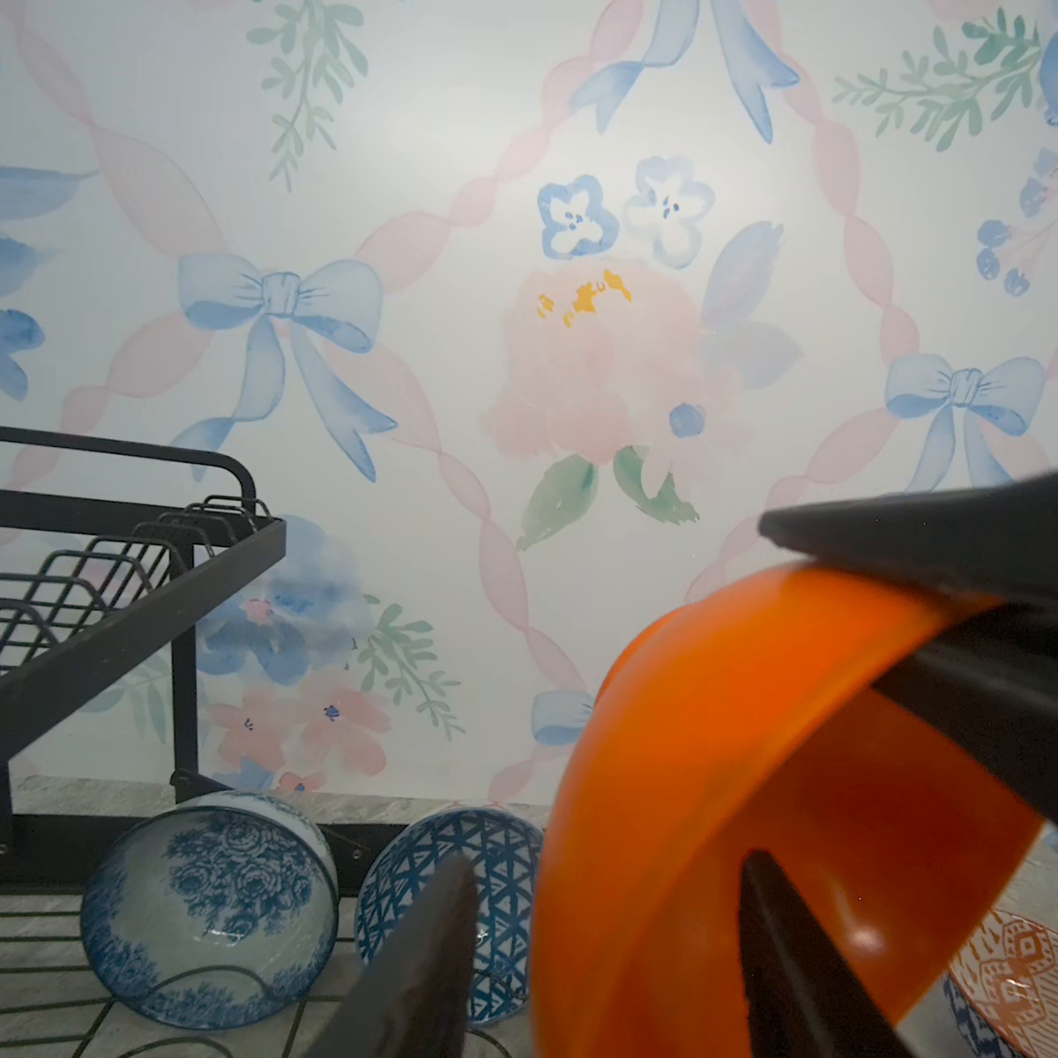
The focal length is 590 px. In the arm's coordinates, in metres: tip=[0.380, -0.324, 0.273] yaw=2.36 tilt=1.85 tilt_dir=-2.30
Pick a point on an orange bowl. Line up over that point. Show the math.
Orange bowl: pixel (689, 826)
Where the gripper would land: (603, 887)
Offset right in the image ≈ 0.005 m
Offset up in the image ≈ -0.025 m (as if seen from straight overhead; perspective puts the point's pixel above the landing spot)
Image right, in the arm's axes = (cos(yaw), sin(yaw)) = (cos(2.36), sin(2.36)) = (-0.710, 0.704)
Image up, in the arm's axes = (-sin(yaw), cos(yaw)) = (-0.704, -0.710)
Move = offset right × image right + offset up × image up = 0.005 × (-0.710, 0.704) + (-0.025) × (-0.704, -0.710) = (0.014, 0.021) m
Goal = tip + move = (0.380, -0.324) + (0.014, 0.021) = (0.394, -0.303) m
Distance to move = √(0.014² + 0.021²) = 0.025 m
Lined up before moving (within 0.02 m)? 0.025 ≥ 0.02, so no
